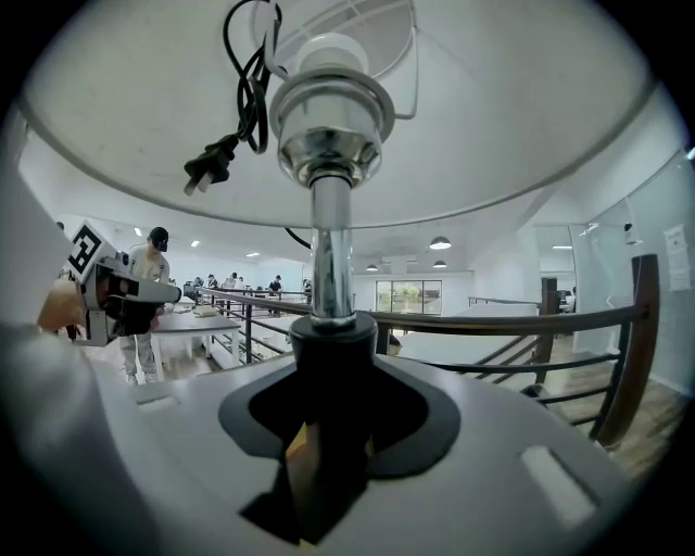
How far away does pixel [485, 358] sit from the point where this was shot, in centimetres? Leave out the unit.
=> 154
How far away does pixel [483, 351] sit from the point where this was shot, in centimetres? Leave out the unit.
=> 160
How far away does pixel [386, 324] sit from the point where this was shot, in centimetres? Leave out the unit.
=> 77
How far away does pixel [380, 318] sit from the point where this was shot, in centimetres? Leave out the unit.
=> 78
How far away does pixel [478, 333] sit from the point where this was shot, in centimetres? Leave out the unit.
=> 56
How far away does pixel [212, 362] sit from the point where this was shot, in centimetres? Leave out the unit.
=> 176
